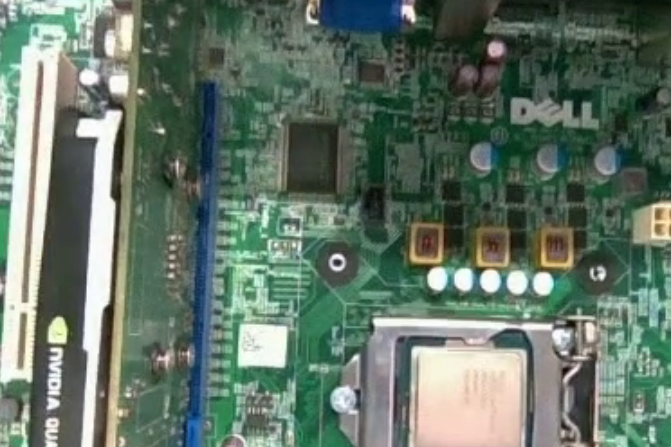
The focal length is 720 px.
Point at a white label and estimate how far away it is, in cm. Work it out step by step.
Location: (576, 116)
Endpoints: (510, 111), (593, 115)
Apparent size = √((593 - 510)² + (115 - 111)²) = 83 px
Physical size ≈ 2.5 cm
Depth = focal length · physical size / apparent size = 720 · 2.5 / 83 = 21.7 cm
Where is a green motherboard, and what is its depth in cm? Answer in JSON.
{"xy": [356, 193], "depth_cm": 20.2}
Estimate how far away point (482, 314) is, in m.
0.202
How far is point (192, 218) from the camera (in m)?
0.177
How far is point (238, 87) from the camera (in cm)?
20.1
